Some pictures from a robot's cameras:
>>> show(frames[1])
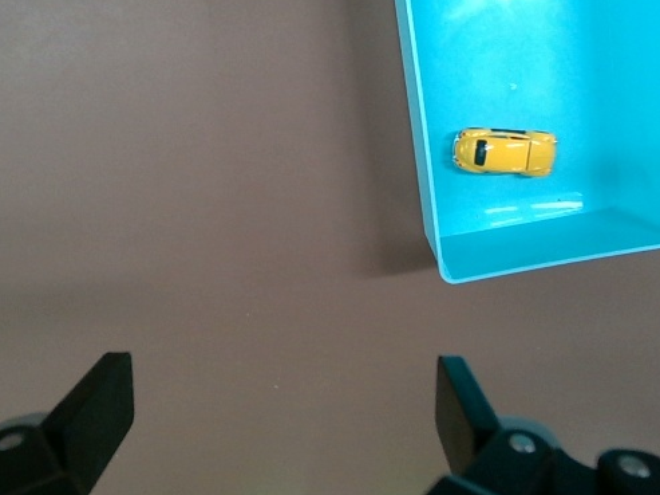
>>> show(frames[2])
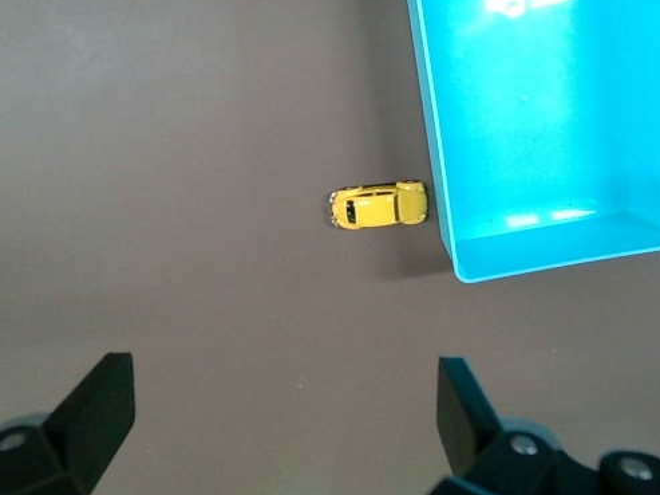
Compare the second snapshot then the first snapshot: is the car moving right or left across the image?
Right

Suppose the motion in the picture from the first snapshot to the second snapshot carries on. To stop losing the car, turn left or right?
Left

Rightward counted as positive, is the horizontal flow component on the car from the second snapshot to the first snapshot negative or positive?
Positive

